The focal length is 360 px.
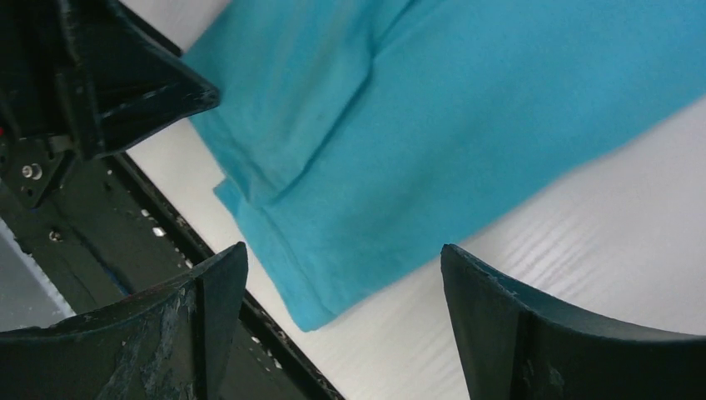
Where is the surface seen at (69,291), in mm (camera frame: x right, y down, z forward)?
(-233, 73, 292)

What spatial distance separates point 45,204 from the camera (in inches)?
11.63

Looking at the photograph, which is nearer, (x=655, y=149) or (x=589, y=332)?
(x=589, y=332)

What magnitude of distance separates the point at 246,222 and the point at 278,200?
0.029m

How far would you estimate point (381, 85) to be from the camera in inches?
7.97

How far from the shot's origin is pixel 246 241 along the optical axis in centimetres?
24.1

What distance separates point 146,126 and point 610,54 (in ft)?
0.770

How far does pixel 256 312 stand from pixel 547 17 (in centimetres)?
24.2

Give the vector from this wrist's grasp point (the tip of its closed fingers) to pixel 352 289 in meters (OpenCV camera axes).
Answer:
(0.003, 0.032, 0.069)

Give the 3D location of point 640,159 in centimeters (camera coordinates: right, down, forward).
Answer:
(13.7, -2.0, 17.0)

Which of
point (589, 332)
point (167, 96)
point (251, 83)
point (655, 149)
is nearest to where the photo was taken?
point (589, 332)

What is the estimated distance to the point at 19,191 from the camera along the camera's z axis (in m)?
0.295

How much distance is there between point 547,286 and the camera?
0.615ft

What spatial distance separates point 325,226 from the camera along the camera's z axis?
0.726 feet

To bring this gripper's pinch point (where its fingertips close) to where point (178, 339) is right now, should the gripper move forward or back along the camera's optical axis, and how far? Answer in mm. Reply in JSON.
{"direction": "back", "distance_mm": 61}

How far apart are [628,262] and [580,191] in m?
0.041

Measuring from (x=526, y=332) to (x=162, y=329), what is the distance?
0.266 feet

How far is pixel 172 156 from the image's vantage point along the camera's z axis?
0.256 m

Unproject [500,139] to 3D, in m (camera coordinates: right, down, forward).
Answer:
(0.076, -0.033, 0.186)

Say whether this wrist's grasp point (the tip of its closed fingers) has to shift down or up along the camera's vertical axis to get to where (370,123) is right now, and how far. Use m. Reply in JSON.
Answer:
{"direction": "up", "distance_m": 0.065}

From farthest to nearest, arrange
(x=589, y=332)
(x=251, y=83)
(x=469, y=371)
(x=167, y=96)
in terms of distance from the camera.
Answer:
(x=251, y=83)
(x=167, y=96)
(x=469, y=371)
(x=589, y=332)

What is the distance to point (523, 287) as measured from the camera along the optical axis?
9.8 centimetres

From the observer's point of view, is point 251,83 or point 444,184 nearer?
point 444,184

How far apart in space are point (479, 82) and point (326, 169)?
97mm

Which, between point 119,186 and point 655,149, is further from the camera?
point 119,186

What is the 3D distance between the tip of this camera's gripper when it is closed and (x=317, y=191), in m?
0.079

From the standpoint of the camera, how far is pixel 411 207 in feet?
0.669
